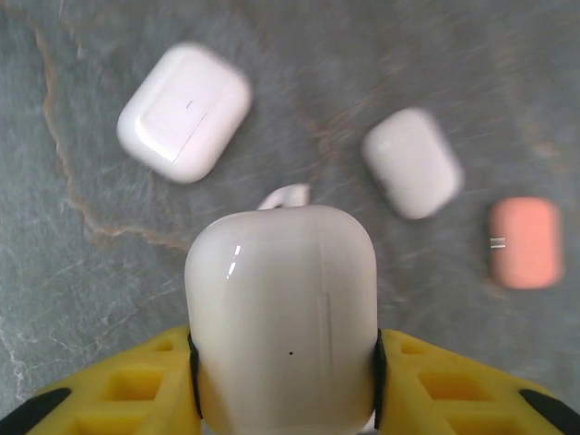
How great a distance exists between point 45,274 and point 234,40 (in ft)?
0.467

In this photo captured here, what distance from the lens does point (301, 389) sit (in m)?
0.079

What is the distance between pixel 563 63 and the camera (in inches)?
10.92

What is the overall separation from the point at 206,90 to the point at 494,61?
21.1cm

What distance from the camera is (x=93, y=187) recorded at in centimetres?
15.9

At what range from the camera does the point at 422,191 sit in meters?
0.199

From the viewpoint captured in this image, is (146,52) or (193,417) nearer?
(193,417)

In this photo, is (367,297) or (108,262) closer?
(367,297)

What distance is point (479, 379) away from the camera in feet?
0.215

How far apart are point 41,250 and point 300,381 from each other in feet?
0.430

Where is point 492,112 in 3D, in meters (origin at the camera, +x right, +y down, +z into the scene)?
(0.141, -0.073, 0.247)

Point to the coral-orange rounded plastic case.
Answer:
(524, 243)

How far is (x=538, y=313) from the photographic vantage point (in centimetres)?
25.0

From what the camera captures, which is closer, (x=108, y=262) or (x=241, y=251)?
(x=241, y=251)

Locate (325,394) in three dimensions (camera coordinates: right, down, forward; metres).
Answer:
(0.008, 0.039, 0.080)

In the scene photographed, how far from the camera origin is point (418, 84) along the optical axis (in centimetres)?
22.6

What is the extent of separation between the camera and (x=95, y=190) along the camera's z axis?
16.0cm

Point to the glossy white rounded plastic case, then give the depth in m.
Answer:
(281, 309), 0.076 m

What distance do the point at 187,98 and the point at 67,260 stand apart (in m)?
0.087
